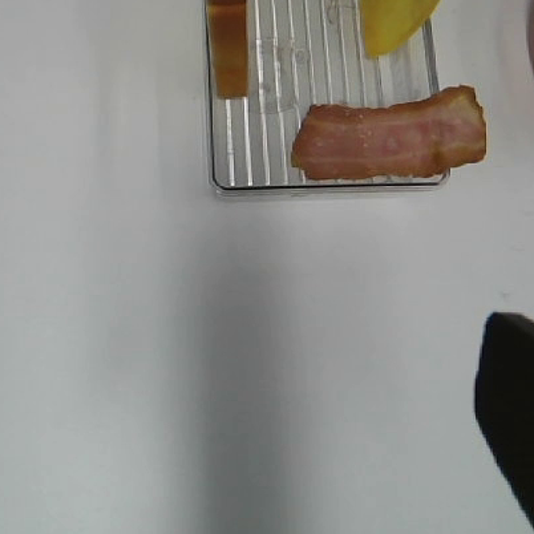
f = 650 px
Check the length of the bacon strip @ <433, 134>. Use mm. Number only.
Answer:
113
